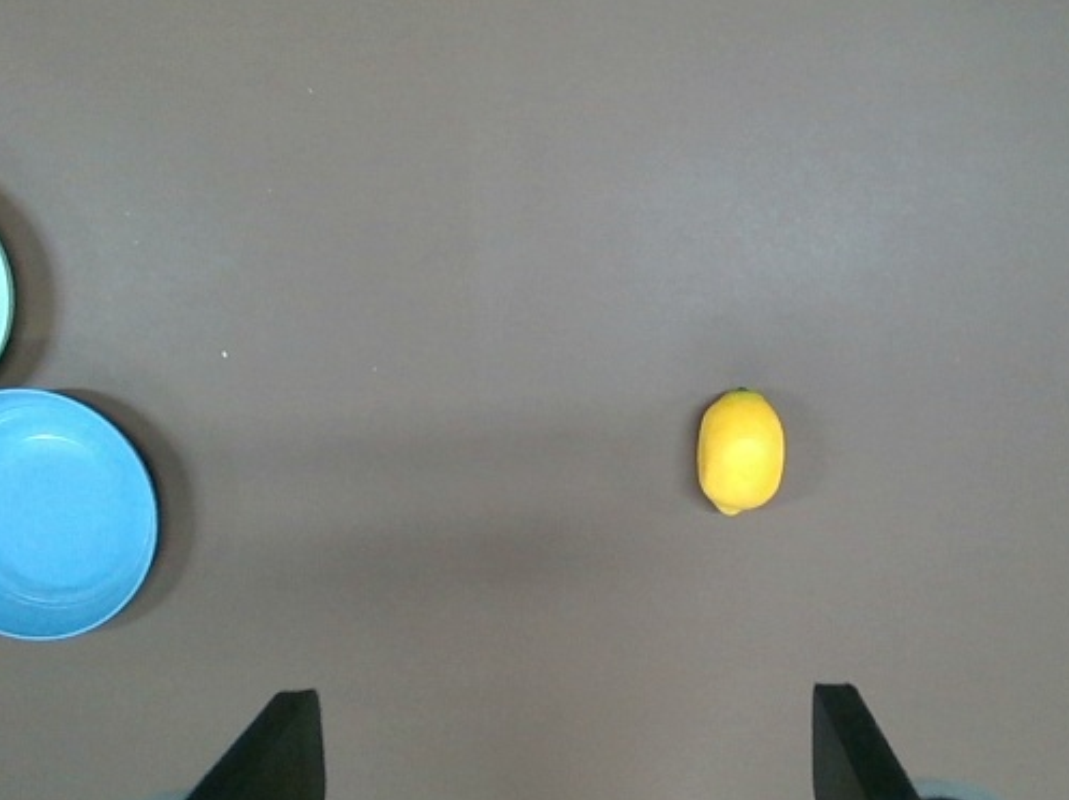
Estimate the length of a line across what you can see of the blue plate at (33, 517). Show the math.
True size: about 19.8 cm
Edges: (44, 390), (44, 639)
Apparent size = 639 - 390 = 249 px
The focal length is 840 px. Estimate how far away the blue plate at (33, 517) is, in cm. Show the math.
Distance from the camera = focal length * true size / apparent size = 840 * 19.8 / 249 = 66.8 cm
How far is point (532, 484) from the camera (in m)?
0.646
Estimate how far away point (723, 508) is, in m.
0.599
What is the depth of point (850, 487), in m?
0.639
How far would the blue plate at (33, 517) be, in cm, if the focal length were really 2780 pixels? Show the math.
Distance from the camera = focal length * true size / apparent size = 2780 * 19.8 / 249 = 221.1 cm
